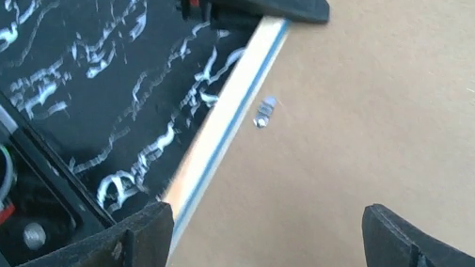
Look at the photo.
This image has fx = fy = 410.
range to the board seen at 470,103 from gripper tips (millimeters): 173
